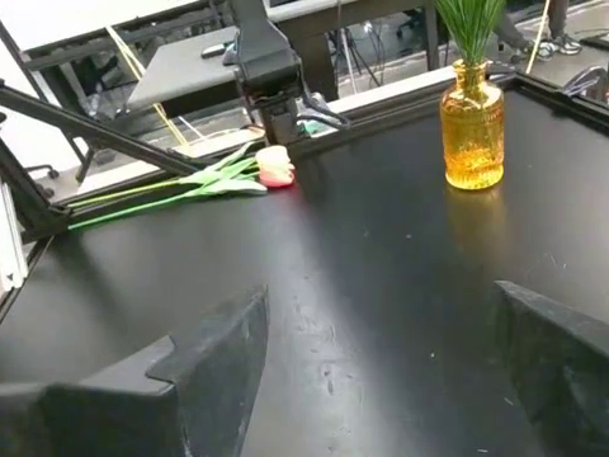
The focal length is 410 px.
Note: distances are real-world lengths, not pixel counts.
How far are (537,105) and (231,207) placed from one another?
445 millimetres

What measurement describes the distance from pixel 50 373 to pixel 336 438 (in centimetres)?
27.9

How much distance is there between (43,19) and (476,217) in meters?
3.257

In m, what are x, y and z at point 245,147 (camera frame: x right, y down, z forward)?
(-0.087, -0.122, 0.637)

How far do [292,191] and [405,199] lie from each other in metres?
0.155

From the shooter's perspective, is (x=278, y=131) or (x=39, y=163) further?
(x=39, y=163)

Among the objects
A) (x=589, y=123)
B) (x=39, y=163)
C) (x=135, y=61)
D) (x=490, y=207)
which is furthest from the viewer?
(x=39, y=163)

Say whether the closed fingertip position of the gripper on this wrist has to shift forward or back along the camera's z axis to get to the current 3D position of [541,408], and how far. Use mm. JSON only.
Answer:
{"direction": "back", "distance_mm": 28}

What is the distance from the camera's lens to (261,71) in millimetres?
504

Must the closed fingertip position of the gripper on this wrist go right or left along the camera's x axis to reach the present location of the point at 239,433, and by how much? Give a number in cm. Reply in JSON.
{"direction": "left", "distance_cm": 3.6}

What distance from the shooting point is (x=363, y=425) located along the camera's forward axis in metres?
0.265

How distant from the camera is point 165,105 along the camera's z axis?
93.5cm

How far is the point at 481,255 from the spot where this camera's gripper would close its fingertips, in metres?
0.282

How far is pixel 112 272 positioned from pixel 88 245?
0.095 metres

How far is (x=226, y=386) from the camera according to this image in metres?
0.078

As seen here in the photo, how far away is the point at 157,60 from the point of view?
120.8 cm

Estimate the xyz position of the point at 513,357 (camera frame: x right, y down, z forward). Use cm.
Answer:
(4.7, 2.9, 8.9)

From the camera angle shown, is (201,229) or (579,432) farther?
(201,229)

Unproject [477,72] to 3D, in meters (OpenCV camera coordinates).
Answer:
(0.163, -0.147, 0.375)

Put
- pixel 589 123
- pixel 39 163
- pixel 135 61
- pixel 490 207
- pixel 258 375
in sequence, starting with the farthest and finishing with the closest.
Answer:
pixel 39 163, pixel 135 61, pixel 589 123, pixel 490 207, pixel 258 375

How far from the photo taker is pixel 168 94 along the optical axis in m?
0.913

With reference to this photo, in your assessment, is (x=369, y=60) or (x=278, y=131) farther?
(x=369, y=60)

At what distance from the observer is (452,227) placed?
39.6cm

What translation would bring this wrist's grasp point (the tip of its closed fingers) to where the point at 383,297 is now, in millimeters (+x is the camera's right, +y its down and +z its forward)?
(46, 40, 241)

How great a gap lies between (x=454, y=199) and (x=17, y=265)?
525mm

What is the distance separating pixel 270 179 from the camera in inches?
21.79

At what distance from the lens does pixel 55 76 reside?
3.136 metres
